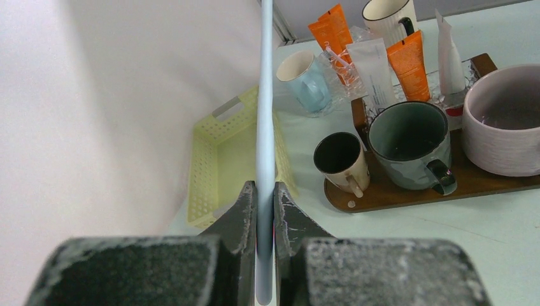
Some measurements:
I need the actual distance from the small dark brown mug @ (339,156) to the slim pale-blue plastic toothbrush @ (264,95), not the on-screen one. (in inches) Estimated: 11.3 inches.
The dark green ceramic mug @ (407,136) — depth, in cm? 38.2 centimeters, roughly.
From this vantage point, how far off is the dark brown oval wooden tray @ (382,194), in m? About 0.392 meters.
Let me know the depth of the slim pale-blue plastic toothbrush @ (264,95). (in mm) Approximately 138 millimeters.
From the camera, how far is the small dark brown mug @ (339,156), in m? Close to 0.405 meters.
